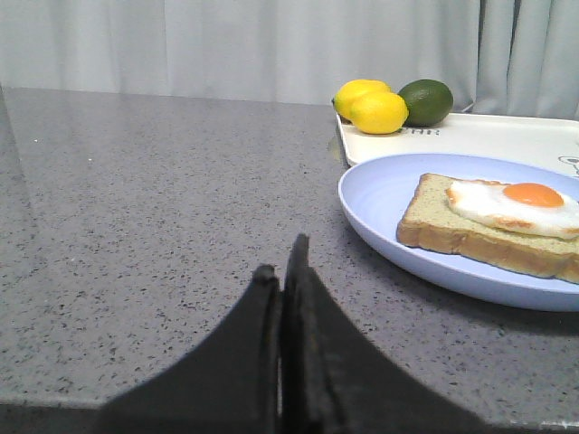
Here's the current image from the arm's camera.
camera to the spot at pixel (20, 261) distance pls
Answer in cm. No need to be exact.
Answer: 28cm
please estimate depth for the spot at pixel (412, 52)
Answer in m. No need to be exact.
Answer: 0.74m
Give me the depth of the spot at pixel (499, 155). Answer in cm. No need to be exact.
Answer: 53cm
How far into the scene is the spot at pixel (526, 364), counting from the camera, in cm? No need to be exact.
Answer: 22cm
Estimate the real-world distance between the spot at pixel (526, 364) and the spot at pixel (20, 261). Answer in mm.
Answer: 298mm
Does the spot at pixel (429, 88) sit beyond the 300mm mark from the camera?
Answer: yes
